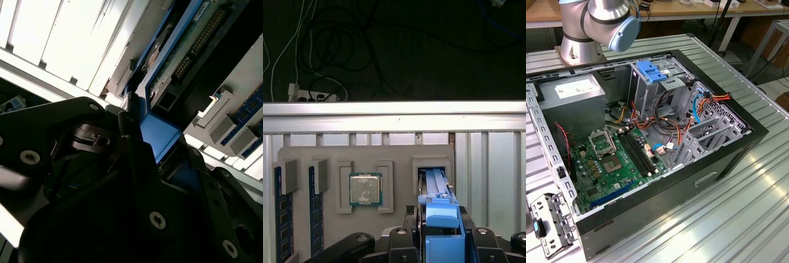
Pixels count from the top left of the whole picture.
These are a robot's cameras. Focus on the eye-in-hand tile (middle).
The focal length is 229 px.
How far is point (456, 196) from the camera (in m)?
0.275
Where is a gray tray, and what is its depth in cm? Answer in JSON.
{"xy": [400, 153], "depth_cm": 26.6}
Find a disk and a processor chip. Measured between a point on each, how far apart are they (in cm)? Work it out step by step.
Disk: pixel (440, 214), depth ≈ 12.6 cm
Processor chip: pixel (365, 189), depth ≈ 25.3 cm
Gap in the image plane ≈ 7.7 cm
Depth gap = 25.3 - 12.6 = 12.7 cm
Straight-line distance = sqrt(gap in the image plane^2 + depth gap^2) = sqrt(7.7^2 + 12.7^2) = 14.9 cm
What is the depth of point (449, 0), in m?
1.084
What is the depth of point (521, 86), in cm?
110.0
